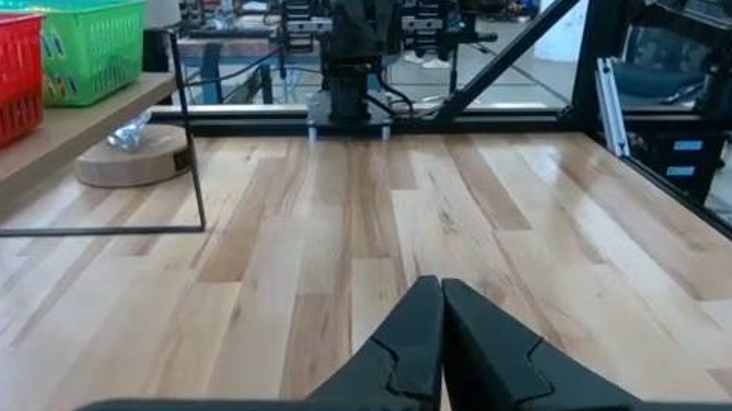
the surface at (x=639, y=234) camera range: 42 cm
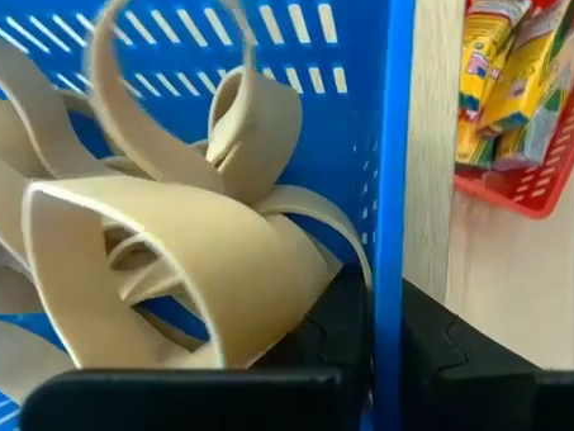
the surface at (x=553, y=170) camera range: 21 cm
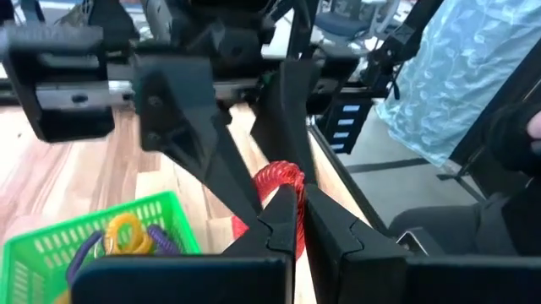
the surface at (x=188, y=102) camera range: 12 cm
